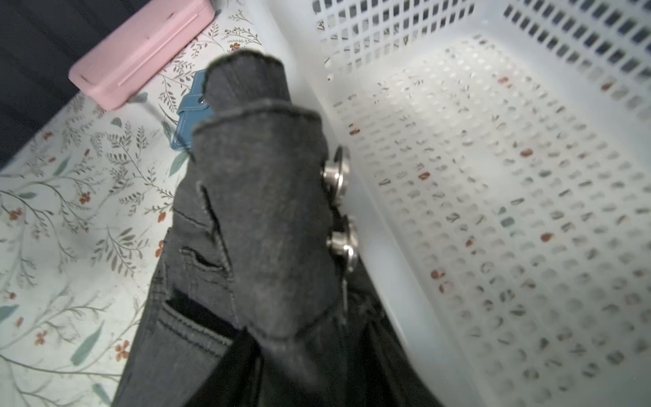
In its own frame, the gripper should go toward the white perforated plastic basket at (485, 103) by 15.3 cm right and 6.9 cm up.
To aim the arm at the blue wallet, jog it 13.6 cm left and 5.8 cm up.
From the look of it, the blue wallet is 24.9 cm from the camera.
In this image, the depth of the white perforated plastic basket is roughly 21.0 cm.
